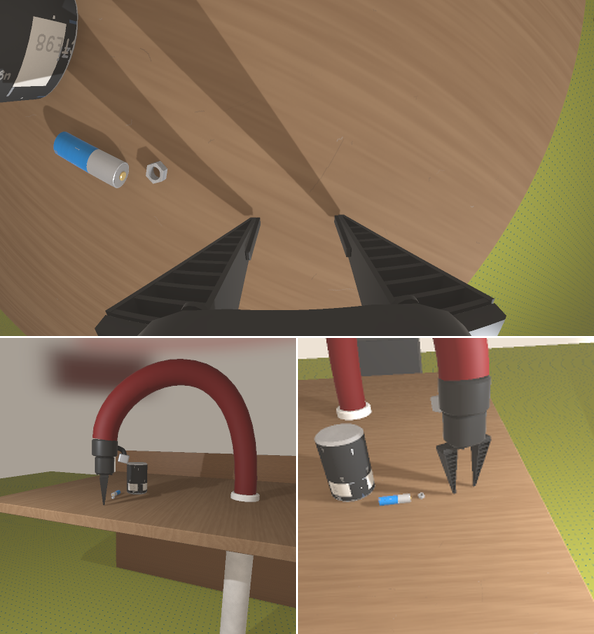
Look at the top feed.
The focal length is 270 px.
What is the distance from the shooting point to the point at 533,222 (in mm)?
836

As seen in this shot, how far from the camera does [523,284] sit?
91.3cm

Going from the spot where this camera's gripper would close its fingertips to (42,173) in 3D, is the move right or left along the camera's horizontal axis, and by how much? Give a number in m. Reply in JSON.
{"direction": "left", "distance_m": 0.173}

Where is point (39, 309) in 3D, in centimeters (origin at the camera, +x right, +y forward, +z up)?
(-26.5, 16.5, -14.5)

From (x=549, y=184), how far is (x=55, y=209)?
1386mm

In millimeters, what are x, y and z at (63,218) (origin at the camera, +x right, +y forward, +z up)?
(-159, 137, -35)

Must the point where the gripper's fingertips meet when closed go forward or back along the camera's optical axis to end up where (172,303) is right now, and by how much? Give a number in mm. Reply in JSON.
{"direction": "back", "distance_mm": 76}

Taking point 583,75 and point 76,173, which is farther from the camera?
point 583,75

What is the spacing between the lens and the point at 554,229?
2.773ft

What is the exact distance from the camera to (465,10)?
0.344 feet

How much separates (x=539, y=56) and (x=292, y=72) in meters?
0.15

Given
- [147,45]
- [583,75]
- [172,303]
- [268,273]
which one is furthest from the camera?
[583,75]

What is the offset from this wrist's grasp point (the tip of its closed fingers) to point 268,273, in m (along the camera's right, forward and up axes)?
(-0.015, 0.010, -0.032)

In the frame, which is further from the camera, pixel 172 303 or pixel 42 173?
pixel 42 173

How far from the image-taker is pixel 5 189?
134mm

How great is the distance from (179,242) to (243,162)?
2.37 inches

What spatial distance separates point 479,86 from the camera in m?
0.11

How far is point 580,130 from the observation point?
2.418 feet

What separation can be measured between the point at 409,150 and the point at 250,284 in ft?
0.36

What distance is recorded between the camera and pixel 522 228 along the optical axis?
33.14 inches

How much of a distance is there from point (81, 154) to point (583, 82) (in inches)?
60.23

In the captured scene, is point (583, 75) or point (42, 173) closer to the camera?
point (42, 173)

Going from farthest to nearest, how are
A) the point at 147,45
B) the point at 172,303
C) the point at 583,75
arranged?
the point at 583,75
the point at 147,45
the point at 172,303

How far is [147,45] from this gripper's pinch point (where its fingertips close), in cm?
11.4

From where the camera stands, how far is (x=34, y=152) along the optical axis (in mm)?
126

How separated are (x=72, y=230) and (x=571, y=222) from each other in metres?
1.66

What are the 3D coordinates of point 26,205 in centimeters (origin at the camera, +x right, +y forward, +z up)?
(-20.8, 13.6, -2.8)
